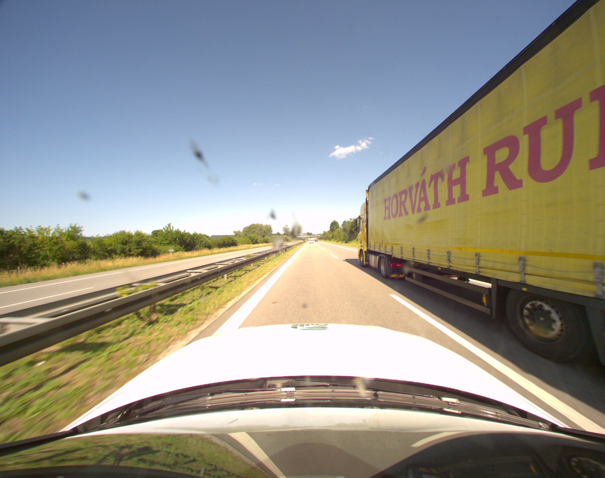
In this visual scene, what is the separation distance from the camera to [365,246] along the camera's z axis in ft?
39.3

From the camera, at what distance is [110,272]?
15.0 metres

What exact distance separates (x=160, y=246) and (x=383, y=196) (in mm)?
42178

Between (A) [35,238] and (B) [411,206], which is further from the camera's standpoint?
(A) [35,238]

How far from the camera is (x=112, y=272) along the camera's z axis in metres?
15.0

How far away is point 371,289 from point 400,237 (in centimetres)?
188

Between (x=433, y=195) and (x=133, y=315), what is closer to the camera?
(x=133, y=315)

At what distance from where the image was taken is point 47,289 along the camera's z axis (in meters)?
9.19

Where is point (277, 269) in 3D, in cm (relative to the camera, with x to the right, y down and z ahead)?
(-148, 160, 1153)

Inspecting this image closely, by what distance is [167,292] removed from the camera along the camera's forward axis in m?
4.54

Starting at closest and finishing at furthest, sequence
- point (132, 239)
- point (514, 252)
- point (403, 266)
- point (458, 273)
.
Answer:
point (514, 252)
point (458, 273)
point (403, 266)
point (132, 239)

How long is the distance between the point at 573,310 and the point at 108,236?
40.1 meters

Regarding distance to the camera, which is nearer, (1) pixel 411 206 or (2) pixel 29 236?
(1) pixel 411 206

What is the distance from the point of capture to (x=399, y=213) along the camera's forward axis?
707cm

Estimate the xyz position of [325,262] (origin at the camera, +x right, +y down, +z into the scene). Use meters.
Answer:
(1.23, 1.60, 14.60)

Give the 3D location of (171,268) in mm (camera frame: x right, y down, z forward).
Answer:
(-8882, 2031, 14857)

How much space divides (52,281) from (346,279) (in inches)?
614

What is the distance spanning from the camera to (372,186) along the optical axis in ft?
34.6

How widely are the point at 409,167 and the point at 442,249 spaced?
9.17 feet

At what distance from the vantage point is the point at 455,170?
4.36 metres

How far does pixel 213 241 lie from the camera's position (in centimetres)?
6039

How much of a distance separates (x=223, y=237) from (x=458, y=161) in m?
67.7

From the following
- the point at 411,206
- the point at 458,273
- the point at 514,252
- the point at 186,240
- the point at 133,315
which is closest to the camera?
the point at 514,252
